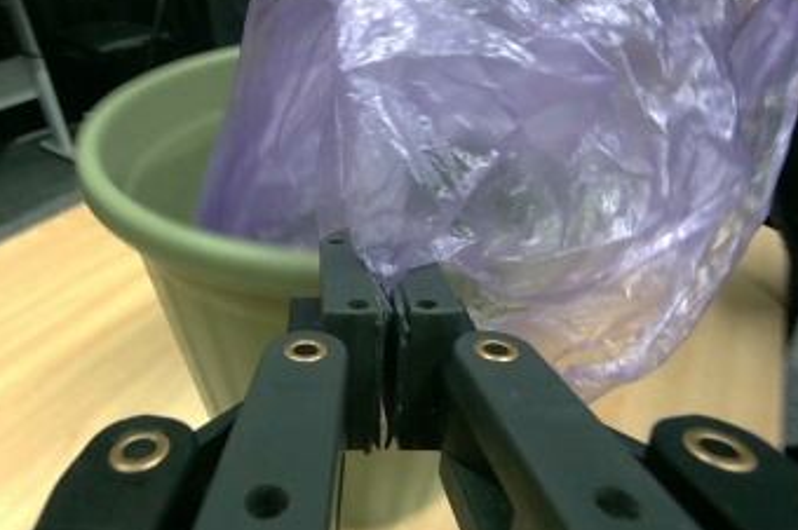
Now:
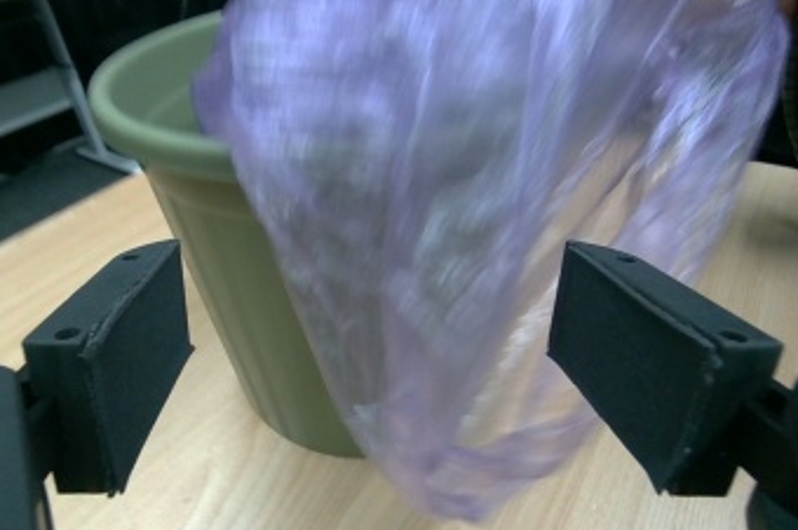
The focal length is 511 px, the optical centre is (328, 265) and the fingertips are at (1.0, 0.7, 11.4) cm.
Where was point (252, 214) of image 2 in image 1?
[263, 316]
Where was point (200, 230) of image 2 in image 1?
[195, 313]
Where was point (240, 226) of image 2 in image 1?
[243, 321]
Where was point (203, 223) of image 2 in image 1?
[199, 308]
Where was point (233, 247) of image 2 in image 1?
[232, 334]
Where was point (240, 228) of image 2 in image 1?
[242, 322]
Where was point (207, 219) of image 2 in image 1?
[205, 305]
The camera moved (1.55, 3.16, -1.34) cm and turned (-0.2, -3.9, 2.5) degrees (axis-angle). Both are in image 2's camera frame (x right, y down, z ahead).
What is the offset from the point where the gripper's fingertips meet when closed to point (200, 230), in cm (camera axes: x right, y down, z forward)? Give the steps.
Match in image 1: (195, 313)
Lens distortion: small
With the camera's turn undone = (195, 313) rotated by (0.2, 3.9, -2.5) degrees = (234, 315)
Shift in y = 315 − 230 = 85 px
Pixels from centre = 315 − 265 = 50 px
Depth = (focal length × move down − pixels from centre × move ahead) ÷ shift = (511 × 3.16 − 50 × (-1.34)) ÷ 85 = (1614.76 − (-67)) ÷ 85 = 1681.76 ÷ 85 = 19.8 cm
Right of the camera = (x − centre x) × depth ÷ focal length = (200 − 328) × 19.8 ÷ 511 = -5.0 cm
Down from the camera = (y − centre y) × depth ÷ focal length = (230 − 265) × 19.8 ÷ 511 = -1.4 cm
Offset = (right, down, depth) − fingertips = (-5.0, -1.4, 19.8) − (1.0, 0.7, 11.4) = (-6.0, -2.1, 8.4) cm
Between the fingers? no
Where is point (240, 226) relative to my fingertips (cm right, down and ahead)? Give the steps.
Match in image 1: (243, 321)
Lens distortion: small
With the camera's turn undone = (243, 321) rotated by (0.2, 3.9, -2.5) degrees = (281, 322)
Shift in y = 322 − 226 = 96 px
Pixels from centre = 322 − 265 = 57 px
Depth = (focal length × move down − pixels from centre × move ahead) ÷ shift = (511 × 3.16 − 57 × (-1.34)) ÷ 96 = (1614.76 − (-76.38)) ÷ 96 = 1691.14 ÷ 96 = 17.6 cm
Right of the camera = (x − centre x) × depth ÷ focal length = (240 − 328) × 17.6 ÷ 511 = -3.0 cm
Down from the camera = (y − centre y) × depth ÷ focal length = (226 − 265) × 17.6 ÷ 511 = -1.3 cm
Offset = (right, down, depth) − fingertips = (-3.0, -1.3, 17.6) − (1.0, 0.7, 11.4) = (-4.0, -2.0, 6.2) cm
Between the fingers? no
